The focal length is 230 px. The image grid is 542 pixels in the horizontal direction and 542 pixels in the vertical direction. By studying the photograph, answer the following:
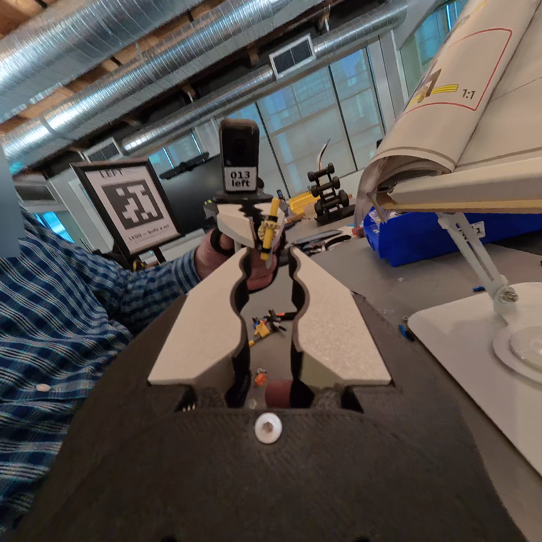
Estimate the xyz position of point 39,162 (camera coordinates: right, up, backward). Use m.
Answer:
(-4.592, 2.157, -4.519)

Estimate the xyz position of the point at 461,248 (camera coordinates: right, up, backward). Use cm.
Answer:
(19.7, 2.4, -23.5)

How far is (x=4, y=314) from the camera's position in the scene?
22.5cm

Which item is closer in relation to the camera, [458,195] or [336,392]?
[336,392]

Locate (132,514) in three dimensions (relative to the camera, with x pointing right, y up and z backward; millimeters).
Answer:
(-23, -41, -38)

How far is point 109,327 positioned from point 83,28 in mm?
3145

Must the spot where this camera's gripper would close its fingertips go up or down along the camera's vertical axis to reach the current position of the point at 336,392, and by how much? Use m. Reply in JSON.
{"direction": "down", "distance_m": 0.047}

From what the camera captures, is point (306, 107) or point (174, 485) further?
point (306, 107)

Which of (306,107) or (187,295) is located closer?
(187,295)

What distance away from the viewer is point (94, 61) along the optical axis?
7.631 feet

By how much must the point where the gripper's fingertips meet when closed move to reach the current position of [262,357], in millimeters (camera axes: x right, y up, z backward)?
(-13, -149, -203)

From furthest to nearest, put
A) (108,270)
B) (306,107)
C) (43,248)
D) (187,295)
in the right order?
(306,107)
(108,270)
(43,248)
(187,295)

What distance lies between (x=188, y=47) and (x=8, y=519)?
3.722 m

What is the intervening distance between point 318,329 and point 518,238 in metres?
0.515

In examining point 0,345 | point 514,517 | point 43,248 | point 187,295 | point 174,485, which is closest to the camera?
point 174,485

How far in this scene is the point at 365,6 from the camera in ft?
11.907

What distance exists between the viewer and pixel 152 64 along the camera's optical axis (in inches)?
104.24

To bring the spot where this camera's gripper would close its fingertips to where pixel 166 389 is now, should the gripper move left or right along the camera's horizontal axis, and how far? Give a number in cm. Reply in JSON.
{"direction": "left", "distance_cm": 2.8}

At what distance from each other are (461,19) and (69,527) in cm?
34.0

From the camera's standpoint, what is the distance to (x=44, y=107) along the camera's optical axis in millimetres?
3214

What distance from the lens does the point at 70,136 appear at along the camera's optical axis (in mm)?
3177

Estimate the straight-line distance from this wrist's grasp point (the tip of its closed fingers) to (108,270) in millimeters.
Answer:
360

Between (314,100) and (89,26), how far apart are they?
3.758m

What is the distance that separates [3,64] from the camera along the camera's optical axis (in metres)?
2.085

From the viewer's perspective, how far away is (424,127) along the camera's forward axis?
0.569 ft

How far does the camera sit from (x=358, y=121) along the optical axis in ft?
15.198

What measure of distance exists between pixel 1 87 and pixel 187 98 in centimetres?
276.4
